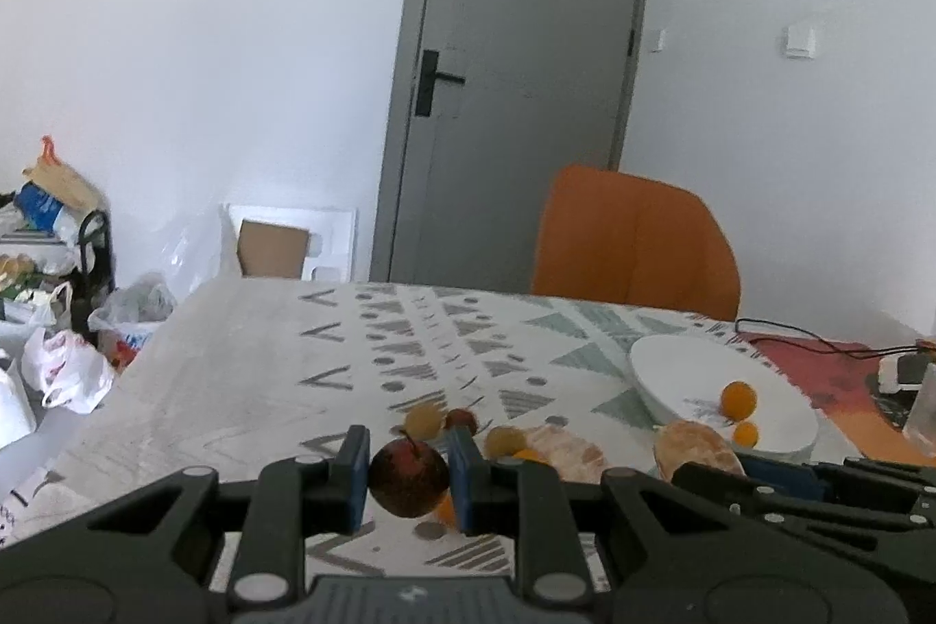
- Hooking the small orange fruit located at [738, 396] and towing it rightward across the picture would take it which way, away from the centre or toward the centre?
= away from the centre
- If I nudge the smaller orange fruit located at [746, 433] closer to the small dark red fruit located at [407, 474], which way does it travel in the photo, right or left?
= left
- If the small orange fruit located at [738, 396] is the target, which direction of camera turn would worsen the aim, left or right?
= left
- Is `depth(the smaller orange fruit located at [746, 433]) - depth(the small dark red fruit located at [407, 474])` negative or positive?
= positive
- If someone blew on the white plate located at [681, 374] from the side facing the middle of the photo, which way would it drift in the image, left or right?
= right
- If this shot were printed on clear film and looked at from the front, would the smaller orange fruit located at [746, 433] appear on the left or right of the small dark red fruit located at [407, 474]?
= right
